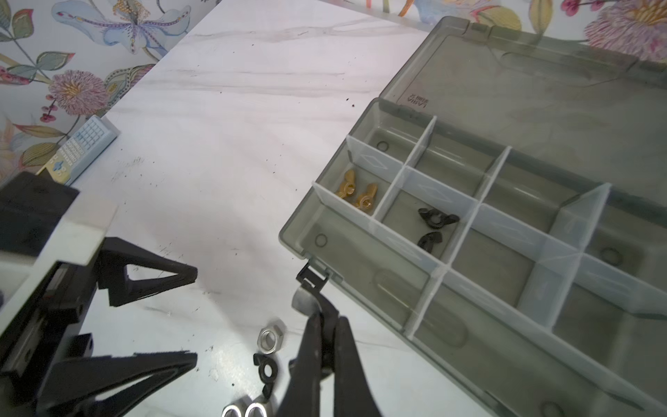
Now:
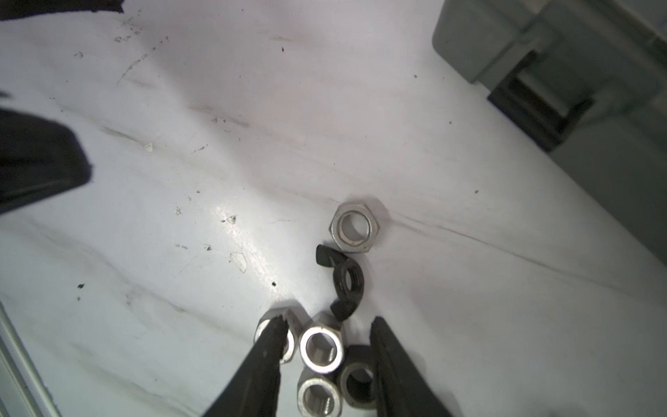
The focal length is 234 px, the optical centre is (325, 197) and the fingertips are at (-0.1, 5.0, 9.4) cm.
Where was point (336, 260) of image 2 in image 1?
[261, 360]
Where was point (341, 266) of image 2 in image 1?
[261, 362]
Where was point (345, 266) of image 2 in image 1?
[264, 362]
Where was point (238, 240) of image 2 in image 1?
[214, 361]
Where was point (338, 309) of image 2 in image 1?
[264, 390]
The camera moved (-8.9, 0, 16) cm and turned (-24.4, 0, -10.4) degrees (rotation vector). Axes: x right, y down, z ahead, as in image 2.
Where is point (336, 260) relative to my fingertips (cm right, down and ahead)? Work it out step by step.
Same point in image 1: (261, 360)
Lens distortion: small
With the camera's turn undone = (261, 360) rotated by (24.4, 0, 10.4) degrees = (255, 229)
Parallax in x = 255 - 336 = -81 px
Pixels from centre = 255 - 325 = -70 px
Depth = (focal length * move right - pixels from centre * move ahead) / parallax = (234 * (-8.9) - (-70) * 16) / (-81) = (-2082.6 - (-1120)) / (-81) = -962.6 / (-81) = 11.9 cm
Right of the camera ≈ 0.6 cm
Down from the camera ≈ 3.0 cm
From the fingertips = (right, down, depth) - fingertips = (0.6, 3.0, 11.9) - (-0.1, 5.0, 9.4) = (0.7, -2.0, 2.5) cm
Between the fingers? no
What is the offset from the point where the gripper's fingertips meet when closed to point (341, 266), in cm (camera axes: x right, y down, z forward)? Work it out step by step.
Same point in image 1: (261, 362)
Lens distortion: small
With the camera's turn undone = (261, 362) rotated by (24.4, 0, 10.4) degrees = (255, 231)
Parallax in x = 255 - 341 = -86 px
Pixels from centre = 255 - 325 = -70 px
Depth = (focal length * move right - pixels from centre * move ahead) / parallax = (234 * (-8.9) - (-70) * 16) / (-86) = (-2082.6 - (-1120)) / (-86) = -962.6 / (-86) = 11.2 cm
Right of the camera ≈ 0.8 cm
Down from the camera ≈ 3.1 cm
From the fingertips = (right, down, depth) - fingertips = (0.8, 3.1, 11.2) - (-0.1, 5.0, 9.4) = (0.9, -1.9, 1.8) cm
Between the fingers? no
